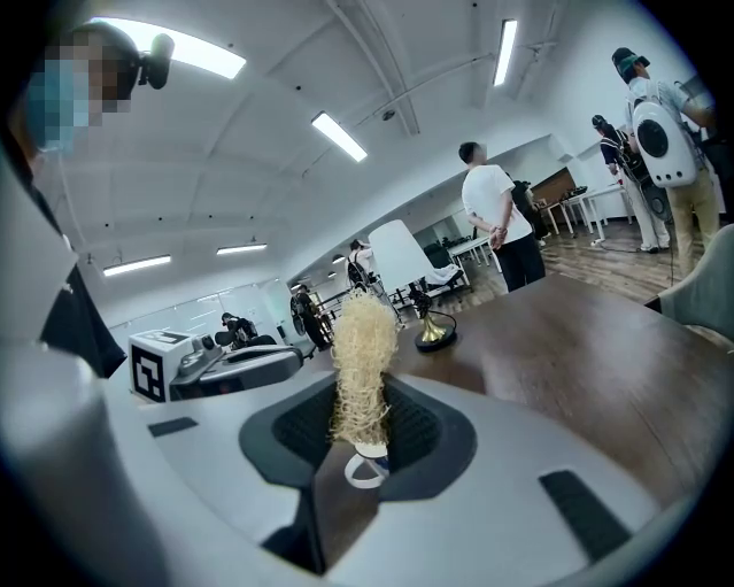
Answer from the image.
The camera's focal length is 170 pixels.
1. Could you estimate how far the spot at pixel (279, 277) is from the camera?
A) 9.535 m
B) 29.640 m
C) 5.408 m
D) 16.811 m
C)
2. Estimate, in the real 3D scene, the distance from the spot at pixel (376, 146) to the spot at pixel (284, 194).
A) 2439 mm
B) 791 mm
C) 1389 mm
A)
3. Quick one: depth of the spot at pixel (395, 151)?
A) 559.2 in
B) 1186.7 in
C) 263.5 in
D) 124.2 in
D)
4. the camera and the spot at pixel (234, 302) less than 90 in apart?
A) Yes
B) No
B)
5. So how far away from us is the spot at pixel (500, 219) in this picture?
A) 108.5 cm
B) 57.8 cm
A)
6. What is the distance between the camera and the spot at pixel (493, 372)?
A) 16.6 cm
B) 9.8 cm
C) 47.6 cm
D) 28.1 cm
D)
